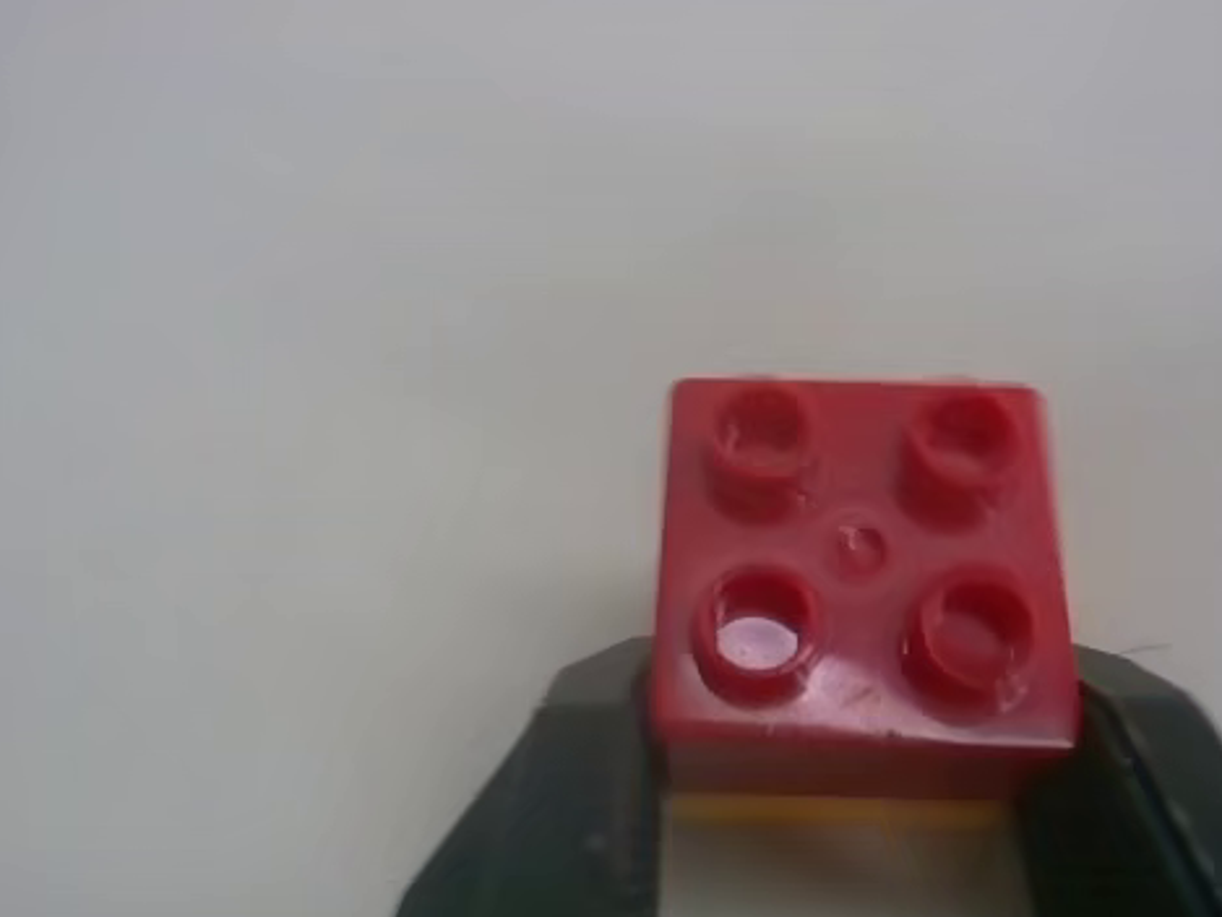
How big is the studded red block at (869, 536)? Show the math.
Real span ≈ 3.5 cm
Edge pixels: (864, 796), (873, 384)
Span in the image = √((873 - 864)² + (796 - 384)²) = 412 px
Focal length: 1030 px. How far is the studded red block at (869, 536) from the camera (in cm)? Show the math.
Distance = focal length · real span / span in the image = 1030 · 3.5 / 412 = 8.8 cm
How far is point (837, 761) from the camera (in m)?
0.08
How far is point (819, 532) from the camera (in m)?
0.08
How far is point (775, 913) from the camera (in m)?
0.09
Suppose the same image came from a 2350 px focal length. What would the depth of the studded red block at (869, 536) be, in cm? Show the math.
Distance = focal length · real span / span in the image = 2350 · 3.5 / 412 = 20.0 cm
